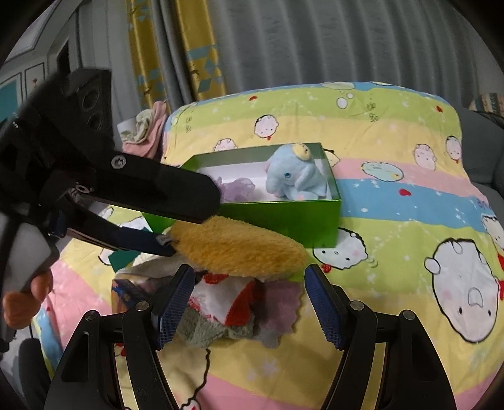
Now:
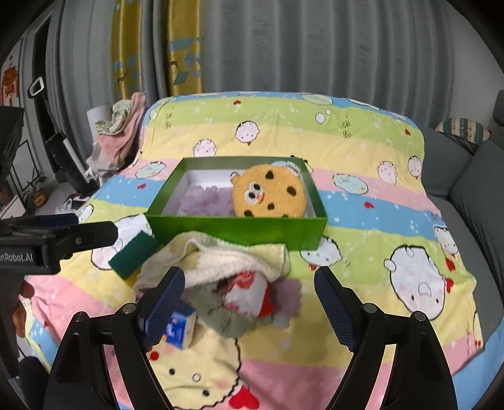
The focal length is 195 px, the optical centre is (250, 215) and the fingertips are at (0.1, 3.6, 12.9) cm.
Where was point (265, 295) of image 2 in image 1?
[240, 296]
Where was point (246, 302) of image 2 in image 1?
[211, 301]
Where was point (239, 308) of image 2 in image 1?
[202, 309]
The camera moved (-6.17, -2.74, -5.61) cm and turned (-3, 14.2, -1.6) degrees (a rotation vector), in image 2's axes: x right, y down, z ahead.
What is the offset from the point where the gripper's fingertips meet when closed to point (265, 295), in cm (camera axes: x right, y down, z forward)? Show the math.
Same point in image 1: (240, 296)
Lens distortion: small
Without the rotation = (240, 296) rotated by (3, -14.2, 1.6) degrees = (188, 287)
Parallax in x = 188 − 265 = -77 px
Pixels from centre = 188 − 250 = -62 px
Depth = (focal length × move right − pixels from centre × move ahead) / parallax = (195 × (-6.17) − (-62) × (-5.61)) / (-77) = (-1203.15 − 347.82) / (-77) = -1550.97 / (-77) = 20.1 cm
Right of the camera ≈ 1.7 cm
Down from the camera ≈ 8.8 cm
Offset = (right, down, depth) − fingertips = (1.7, 8.8, 20.1) − (0.1, 3.6, 12.9) = (1.6, 5.2, 7.2) cm
Is that point where the fingertips would close? no
